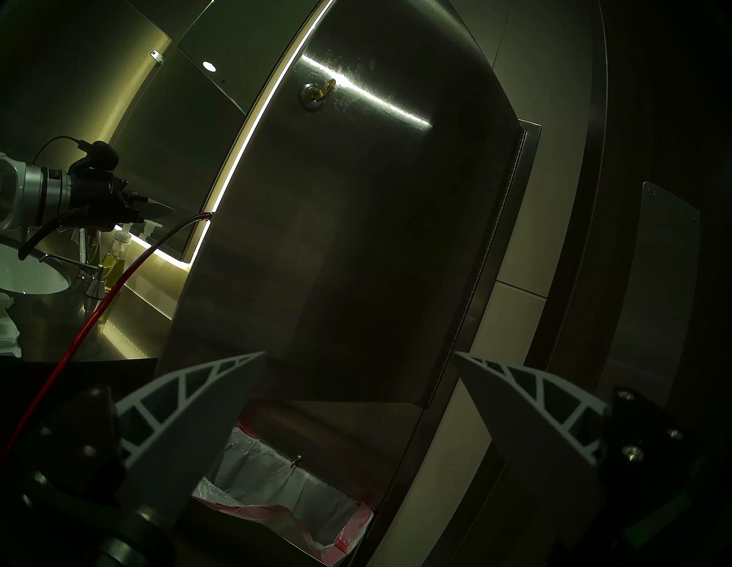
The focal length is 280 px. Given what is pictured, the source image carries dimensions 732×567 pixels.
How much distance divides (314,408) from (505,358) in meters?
0.377

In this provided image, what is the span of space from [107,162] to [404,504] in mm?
680

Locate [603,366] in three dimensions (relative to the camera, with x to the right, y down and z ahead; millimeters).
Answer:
(187, 66, 185)

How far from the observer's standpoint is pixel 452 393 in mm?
433

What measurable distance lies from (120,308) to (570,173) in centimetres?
101.3

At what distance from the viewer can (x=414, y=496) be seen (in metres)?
0.420

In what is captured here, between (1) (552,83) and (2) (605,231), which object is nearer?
(2) (605,231)

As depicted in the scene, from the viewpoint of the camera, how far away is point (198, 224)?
1.897ft

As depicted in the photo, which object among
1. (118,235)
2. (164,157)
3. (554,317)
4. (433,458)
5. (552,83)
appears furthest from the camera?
(164,157)

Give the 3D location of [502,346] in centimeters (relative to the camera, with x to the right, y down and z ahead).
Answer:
(22.5, 10.4, 42.5)

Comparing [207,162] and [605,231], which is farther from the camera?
[207,162]

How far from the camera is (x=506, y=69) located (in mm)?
493

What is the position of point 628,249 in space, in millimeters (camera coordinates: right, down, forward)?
(219, -26, 192)

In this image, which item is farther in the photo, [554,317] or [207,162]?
[207,162]

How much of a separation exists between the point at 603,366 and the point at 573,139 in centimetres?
45.7

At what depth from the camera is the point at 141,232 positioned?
65.6cm

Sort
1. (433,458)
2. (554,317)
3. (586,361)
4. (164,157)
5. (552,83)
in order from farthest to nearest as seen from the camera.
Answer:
1. (164,157)
2. (552,83)
3. (433,458)
4. (554,317)
5. (586,361)

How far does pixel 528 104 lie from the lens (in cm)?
47.0

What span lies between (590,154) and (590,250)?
11.4cm

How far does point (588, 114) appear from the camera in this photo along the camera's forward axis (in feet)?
1.423

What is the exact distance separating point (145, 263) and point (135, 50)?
893mm

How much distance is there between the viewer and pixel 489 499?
21.6cm

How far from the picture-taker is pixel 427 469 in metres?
0.423
